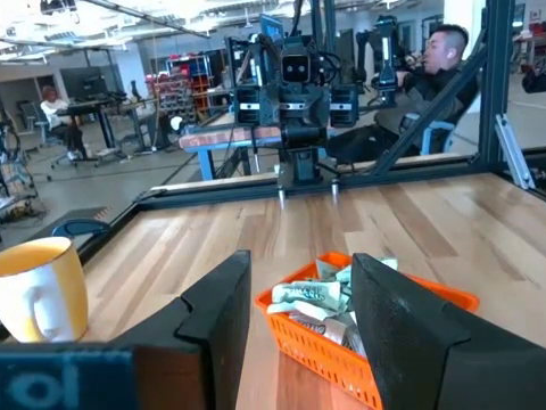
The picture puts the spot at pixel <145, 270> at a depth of 0.542 m.
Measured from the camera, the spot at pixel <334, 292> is 0.315 m away.
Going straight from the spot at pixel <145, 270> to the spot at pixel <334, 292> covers 0.332 m.
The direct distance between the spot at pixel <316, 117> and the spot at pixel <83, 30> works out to 4.370 m.
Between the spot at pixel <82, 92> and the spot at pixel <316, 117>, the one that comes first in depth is the spot at pixel <316, 117>.
